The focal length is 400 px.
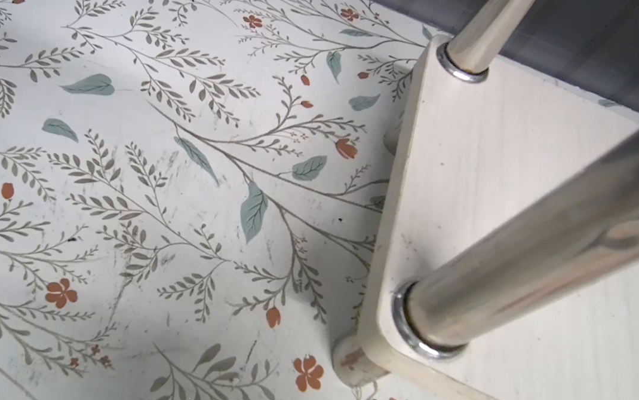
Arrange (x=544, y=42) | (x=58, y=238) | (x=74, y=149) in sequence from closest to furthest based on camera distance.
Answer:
(x=58, y=238) < (x=74, y=149) < (x=544, y=42)

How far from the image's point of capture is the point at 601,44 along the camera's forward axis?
46.6 cm

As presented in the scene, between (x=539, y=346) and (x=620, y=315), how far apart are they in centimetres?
4.9

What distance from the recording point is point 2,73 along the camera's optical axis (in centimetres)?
21.9

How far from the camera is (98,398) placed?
0.498 ft

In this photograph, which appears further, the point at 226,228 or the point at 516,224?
the point at 226,228

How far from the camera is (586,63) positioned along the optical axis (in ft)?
1.573

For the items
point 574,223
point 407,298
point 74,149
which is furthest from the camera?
point 74,149

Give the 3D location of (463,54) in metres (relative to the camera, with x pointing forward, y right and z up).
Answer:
(0.260, 0.074, 0.072)

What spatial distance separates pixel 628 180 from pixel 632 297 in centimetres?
13.3

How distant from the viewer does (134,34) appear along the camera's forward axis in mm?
279

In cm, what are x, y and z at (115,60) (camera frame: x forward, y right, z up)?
(25.9, -13.7, 8.8)

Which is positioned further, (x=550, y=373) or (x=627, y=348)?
(x=627, y=348)

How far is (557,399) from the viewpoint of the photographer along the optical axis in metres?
0.167

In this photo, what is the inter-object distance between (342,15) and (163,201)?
0.241 m

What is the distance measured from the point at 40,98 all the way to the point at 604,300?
0.996 feet

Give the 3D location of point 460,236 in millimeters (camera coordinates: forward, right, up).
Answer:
(193, 57, -16)

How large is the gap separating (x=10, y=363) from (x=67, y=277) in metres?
0.044

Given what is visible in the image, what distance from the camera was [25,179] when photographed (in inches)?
7.49

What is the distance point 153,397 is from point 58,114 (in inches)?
6.57

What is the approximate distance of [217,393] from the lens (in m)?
0.175

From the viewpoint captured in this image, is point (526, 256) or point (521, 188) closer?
point (526, 256)

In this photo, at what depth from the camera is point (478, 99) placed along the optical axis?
0.839 feet
